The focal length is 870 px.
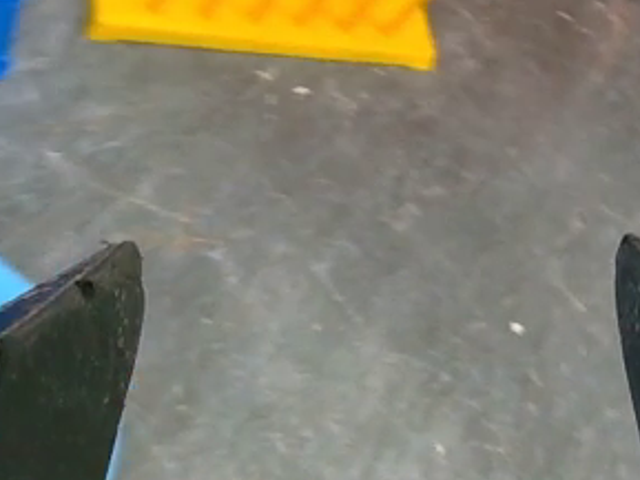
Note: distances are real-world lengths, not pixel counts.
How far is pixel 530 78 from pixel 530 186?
9.7 cm

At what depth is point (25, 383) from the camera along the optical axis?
4.15 inches

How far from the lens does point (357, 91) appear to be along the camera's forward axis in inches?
22.57

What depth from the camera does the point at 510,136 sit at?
24.12 inches

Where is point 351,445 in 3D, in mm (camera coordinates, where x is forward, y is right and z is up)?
(477, 17, -109)

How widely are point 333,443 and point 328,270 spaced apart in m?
0.098

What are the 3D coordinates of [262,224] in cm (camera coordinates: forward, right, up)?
(50.8, -3.3, 1.0)

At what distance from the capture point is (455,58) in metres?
0.619

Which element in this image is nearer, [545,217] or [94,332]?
[94,332]

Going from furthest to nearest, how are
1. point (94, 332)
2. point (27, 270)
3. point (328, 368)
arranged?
point (328, 368) > point (27, 270) > point (94, 332)

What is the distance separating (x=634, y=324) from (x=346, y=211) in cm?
40.2

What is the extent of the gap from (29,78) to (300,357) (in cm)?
21.5

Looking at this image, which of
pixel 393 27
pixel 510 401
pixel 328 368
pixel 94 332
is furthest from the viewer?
pixel 393 27

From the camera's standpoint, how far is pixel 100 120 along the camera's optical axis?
49.3 centimetres

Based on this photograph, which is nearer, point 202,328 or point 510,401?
point 202,328

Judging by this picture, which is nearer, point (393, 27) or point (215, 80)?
point (215, 80)

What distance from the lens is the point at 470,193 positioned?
0.577m

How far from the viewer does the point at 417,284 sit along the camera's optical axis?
0.534 meters

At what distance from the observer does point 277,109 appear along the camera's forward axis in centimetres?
54.3

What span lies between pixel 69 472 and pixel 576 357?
0.484 m

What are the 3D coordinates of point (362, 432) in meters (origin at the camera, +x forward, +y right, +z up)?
(0.484, 0.024, -0.104)

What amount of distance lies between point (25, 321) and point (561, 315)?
0.500 metres

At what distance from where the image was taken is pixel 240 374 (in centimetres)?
47.0
